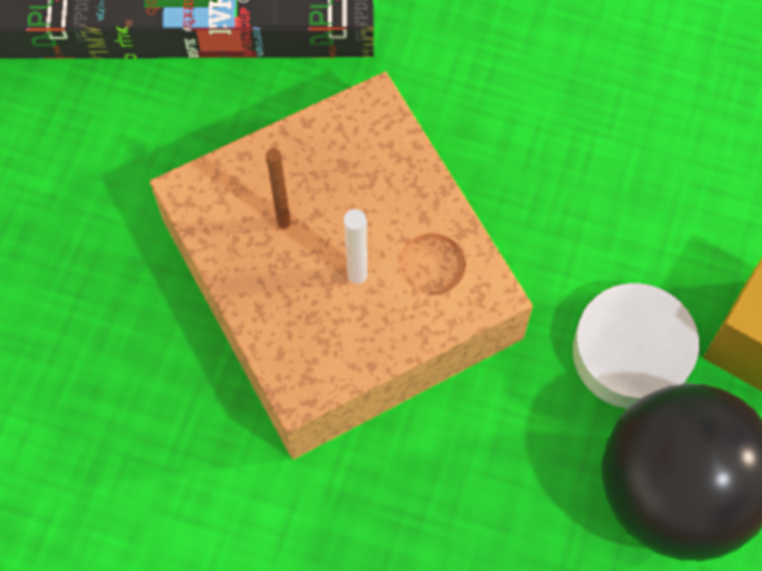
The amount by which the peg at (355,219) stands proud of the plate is 49 millimetres.
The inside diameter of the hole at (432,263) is 26 millimetres.
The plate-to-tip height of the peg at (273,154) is 56 millimetres.
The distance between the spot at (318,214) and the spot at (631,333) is 133 millimetres.
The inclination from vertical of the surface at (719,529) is 35°.
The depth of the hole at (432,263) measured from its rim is 5 millimetres.
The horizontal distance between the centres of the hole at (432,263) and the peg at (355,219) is 29 millimetres.
